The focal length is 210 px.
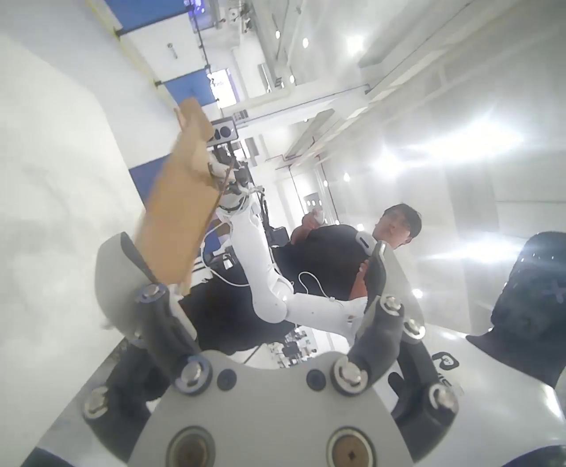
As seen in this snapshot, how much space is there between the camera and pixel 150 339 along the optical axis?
6.9 cm

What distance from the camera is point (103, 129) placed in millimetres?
564

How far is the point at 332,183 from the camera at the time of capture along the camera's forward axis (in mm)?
7294

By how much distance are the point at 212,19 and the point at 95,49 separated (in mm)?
3911

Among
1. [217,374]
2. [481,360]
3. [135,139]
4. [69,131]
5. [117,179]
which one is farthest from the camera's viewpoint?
[135,139]

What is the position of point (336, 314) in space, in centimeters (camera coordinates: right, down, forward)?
(16.3, 21.5, 56.0)

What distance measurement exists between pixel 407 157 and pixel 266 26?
15.388ft

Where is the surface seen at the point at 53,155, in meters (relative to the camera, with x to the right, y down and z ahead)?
(-0.414, -0.146, 0.365)

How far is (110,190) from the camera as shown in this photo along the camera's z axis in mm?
509

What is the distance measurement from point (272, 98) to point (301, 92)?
732mm

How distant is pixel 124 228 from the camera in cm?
51.1

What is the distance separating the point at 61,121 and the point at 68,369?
1.558 feet

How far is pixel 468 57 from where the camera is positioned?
124.87 inches

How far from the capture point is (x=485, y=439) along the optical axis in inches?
8.29

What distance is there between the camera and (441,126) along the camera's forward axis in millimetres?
3977

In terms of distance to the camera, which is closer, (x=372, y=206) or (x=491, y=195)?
(x=491, y=195)

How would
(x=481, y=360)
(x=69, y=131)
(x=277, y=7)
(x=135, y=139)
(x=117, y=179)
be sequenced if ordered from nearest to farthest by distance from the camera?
(x=481, y=360) < (x=69, y=131) < (x=117, y=179) < (x=135, y=139) < (x=277, y=7)

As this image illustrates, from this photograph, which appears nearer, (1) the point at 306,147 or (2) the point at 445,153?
(2) the point at 445,153

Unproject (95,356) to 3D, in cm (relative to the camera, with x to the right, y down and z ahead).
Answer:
(-28.1, 19.2, 31.1)

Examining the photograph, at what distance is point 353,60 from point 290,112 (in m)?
1.70

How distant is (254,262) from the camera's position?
0.51m

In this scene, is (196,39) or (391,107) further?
(391,107)

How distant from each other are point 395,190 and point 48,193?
614.5cm
